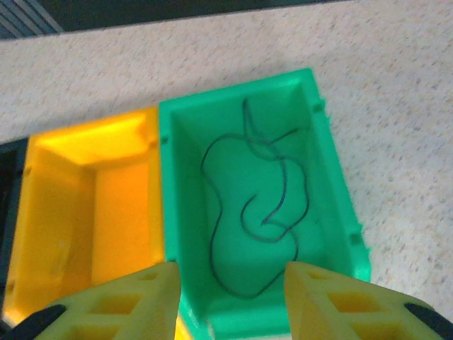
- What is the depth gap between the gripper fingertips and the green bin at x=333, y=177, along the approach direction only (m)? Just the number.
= 0.086
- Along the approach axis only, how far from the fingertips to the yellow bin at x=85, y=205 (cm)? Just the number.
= 16.3
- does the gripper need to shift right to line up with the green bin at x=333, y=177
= yes
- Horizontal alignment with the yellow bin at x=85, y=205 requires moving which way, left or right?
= left
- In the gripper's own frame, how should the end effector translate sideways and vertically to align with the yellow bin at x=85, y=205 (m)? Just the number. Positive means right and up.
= -0.144, -0.079
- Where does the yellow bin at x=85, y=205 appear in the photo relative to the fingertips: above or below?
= above
